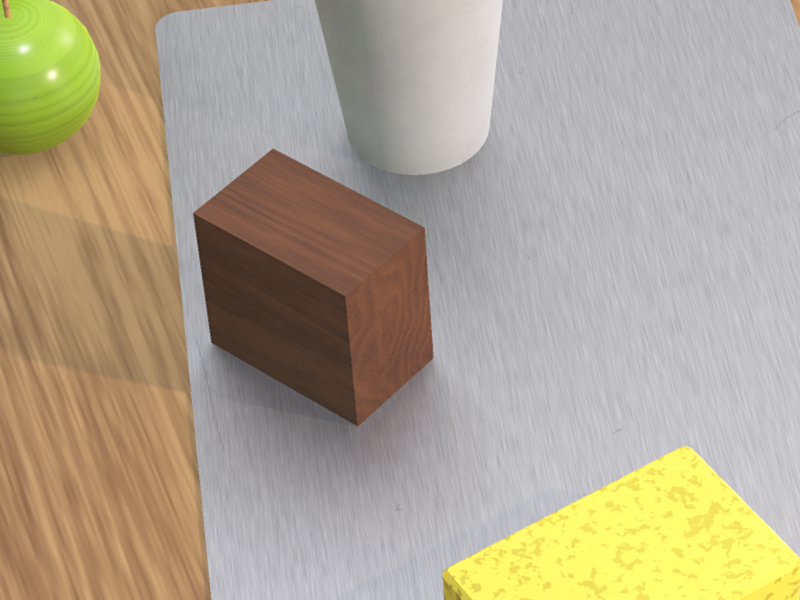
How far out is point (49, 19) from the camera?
118.3cm

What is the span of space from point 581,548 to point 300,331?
0.478ft

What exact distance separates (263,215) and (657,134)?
19.6 centimetres

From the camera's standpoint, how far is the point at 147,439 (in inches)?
43.11

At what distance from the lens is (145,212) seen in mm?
1183

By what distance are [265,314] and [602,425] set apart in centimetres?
12.8

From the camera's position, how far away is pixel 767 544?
3.257 ft

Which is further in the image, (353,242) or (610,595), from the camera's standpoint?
(353,242)

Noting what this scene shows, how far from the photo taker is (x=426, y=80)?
3.765 ft

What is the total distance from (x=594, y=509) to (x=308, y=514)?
11.2 centimetres

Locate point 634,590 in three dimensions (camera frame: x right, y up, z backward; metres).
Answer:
(0.077, -0.095, -0.982)

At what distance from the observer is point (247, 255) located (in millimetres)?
1073

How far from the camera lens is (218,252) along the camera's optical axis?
1085mm

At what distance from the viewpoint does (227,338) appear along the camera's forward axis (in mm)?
1117

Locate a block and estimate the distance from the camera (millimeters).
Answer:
(315, 285), 1055 millimeters

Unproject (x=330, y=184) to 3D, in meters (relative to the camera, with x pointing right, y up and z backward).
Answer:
(-0.025, 0.042, -1.088)

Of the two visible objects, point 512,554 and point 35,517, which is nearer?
point 512,554

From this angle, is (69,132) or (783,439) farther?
(69,132)
